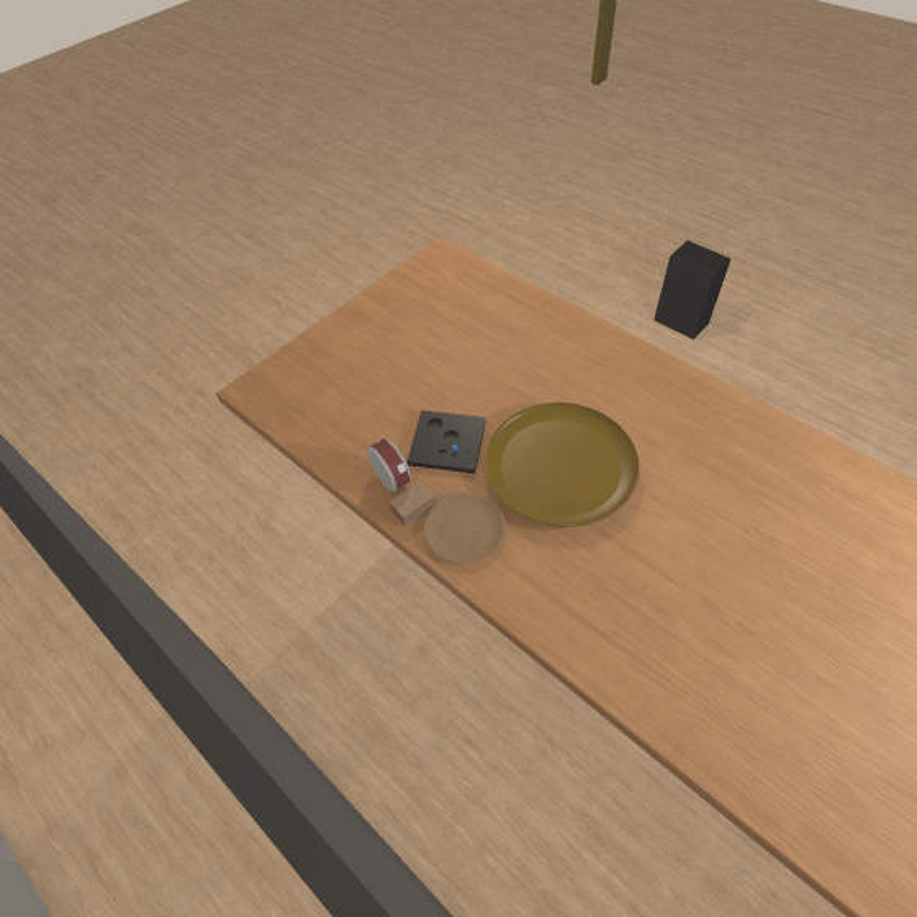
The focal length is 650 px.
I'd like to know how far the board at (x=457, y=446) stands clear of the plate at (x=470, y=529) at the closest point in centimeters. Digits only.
4.4

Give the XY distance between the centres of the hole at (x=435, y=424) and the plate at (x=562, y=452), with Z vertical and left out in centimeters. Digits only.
23.3

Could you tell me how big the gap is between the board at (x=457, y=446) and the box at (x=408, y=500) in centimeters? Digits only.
4.3

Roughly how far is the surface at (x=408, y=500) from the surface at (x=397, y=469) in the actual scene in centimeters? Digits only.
5.5

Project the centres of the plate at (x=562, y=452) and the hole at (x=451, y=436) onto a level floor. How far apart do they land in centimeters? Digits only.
19.5

